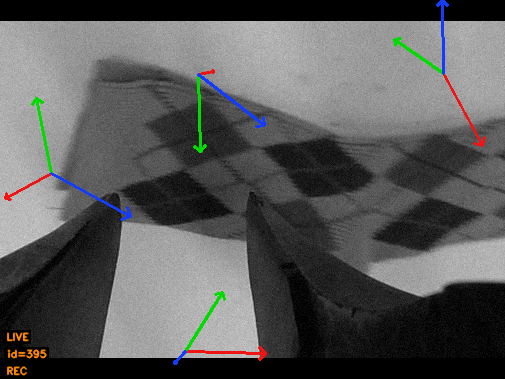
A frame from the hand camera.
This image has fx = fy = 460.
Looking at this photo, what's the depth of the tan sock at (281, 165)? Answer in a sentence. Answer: In this image, the depth of the tan sock at (281, 165) is roughly 0.229 meters.
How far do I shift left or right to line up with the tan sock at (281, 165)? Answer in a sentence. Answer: Compared with the fingertips, the tan sock at (281, 165) sits off to the side by 0.047 meters right.
